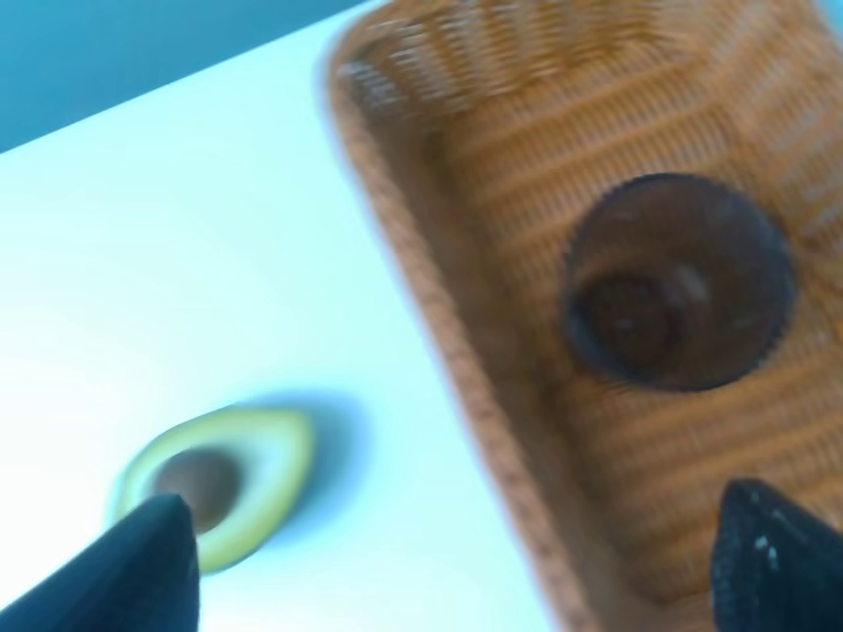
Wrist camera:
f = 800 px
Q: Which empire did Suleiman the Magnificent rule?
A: The Ottoman Empire
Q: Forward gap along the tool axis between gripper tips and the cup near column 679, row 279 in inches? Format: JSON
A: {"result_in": 8.7}
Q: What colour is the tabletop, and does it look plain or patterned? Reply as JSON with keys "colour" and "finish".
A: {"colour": "white", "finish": "plain"}
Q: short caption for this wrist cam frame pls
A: Gripper over a table with food and a basket
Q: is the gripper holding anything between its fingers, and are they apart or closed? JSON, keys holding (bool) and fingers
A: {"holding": false, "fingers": "apart"}
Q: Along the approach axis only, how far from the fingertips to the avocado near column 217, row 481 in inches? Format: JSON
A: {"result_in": 6.7}
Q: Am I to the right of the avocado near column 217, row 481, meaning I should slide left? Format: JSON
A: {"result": true}
